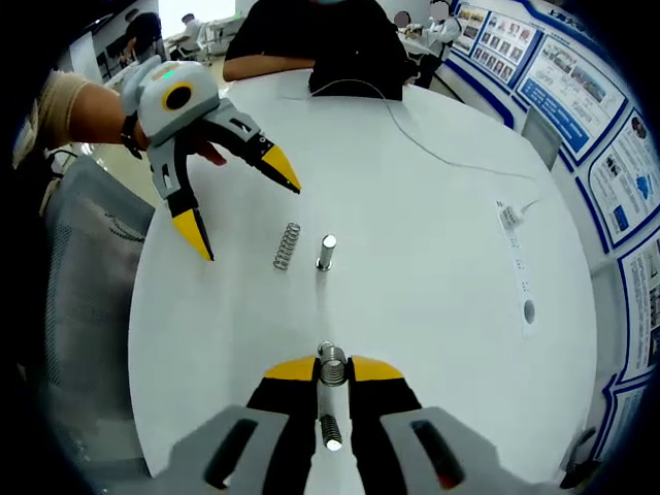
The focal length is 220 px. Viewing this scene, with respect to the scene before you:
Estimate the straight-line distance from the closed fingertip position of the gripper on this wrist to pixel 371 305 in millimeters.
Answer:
107

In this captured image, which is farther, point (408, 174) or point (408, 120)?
point (408, 120)

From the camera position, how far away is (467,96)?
207.0cm

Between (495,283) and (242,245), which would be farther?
(495,283)

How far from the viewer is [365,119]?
364 millimetres

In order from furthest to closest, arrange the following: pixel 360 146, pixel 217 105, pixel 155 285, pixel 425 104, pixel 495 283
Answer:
pixel 425 104, pixel 360 146, pixel 495 283, pixel 155 285, pixel 217 105

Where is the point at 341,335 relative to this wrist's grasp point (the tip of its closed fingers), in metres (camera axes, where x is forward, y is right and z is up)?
(0.085, 0.004, -0.021)

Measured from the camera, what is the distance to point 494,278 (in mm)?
261

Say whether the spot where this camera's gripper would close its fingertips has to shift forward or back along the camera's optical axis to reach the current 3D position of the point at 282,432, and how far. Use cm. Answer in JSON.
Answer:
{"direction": "back", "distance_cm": 8.2}

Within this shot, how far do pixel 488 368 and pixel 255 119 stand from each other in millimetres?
555

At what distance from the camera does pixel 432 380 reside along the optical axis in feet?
0.652

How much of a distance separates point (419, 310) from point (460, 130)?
0.483 m

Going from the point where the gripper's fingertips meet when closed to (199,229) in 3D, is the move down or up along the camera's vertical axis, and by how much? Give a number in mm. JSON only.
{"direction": "up", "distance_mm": 82}

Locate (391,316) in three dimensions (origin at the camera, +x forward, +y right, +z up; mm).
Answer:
(224, 62, -68)

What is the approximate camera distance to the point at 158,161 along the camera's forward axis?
0.136 metres

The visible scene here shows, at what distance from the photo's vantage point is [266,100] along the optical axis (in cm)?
36.4

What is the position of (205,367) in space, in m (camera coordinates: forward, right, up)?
(0.175, -0.134, -0.119)

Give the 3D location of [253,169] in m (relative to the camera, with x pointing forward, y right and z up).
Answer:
(0.279, -0.115, 0.120)

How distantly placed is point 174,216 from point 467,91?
3641 millimetres

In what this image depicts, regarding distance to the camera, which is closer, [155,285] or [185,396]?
[185,396]

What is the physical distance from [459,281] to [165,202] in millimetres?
427

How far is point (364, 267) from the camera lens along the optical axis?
9.54 inches

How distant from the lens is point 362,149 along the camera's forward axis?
0.323 metres

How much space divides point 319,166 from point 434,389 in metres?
0.328

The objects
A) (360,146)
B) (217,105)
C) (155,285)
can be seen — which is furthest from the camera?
(360,146)

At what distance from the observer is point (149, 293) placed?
19.2 cm

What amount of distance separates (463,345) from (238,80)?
2.454 ft
